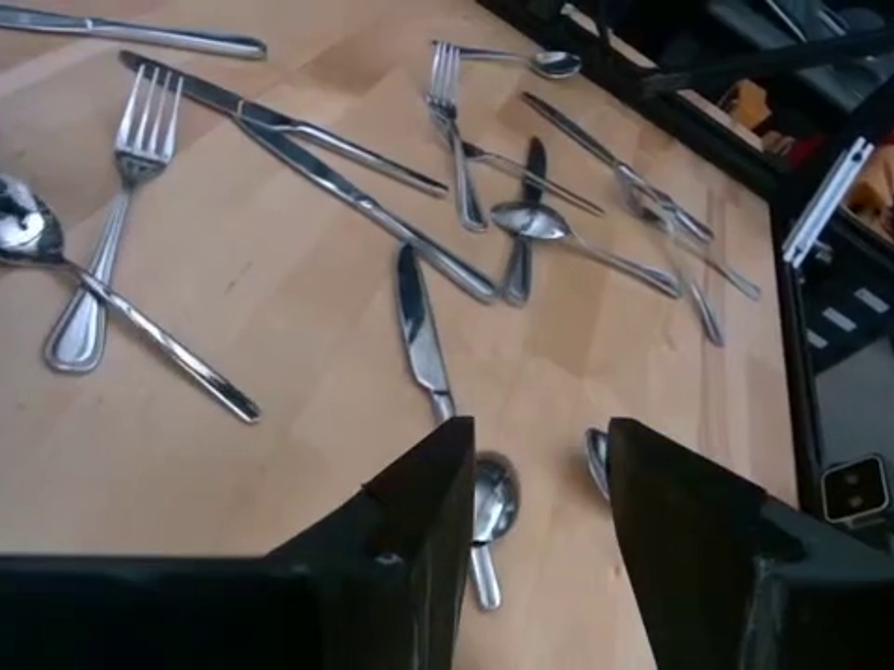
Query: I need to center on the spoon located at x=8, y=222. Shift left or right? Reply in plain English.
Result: From what I can see, left.
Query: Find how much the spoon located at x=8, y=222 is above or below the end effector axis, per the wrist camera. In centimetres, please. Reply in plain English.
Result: You need 1.5 centimeters up.
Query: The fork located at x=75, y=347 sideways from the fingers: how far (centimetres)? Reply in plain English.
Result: Estimate: 18.1 centimeters to the left.
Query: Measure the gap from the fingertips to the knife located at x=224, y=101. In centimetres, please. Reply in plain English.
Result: roughly 37.1 centimeters
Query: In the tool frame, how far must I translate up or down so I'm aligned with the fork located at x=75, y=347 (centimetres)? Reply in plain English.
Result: For the arm to point straight at the fork located at x=75, y=347, its up/down shift in the gripper frame is 3.5 centimeters down.
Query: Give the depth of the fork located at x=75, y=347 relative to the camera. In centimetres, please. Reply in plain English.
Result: Its depth is about 26.0 centimeters.
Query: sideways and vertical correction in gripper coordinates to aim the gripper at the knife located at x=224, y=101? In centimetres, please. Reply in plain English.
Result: Move the gripper 16.9 centimeters to the left and 6.9 centimeters up.
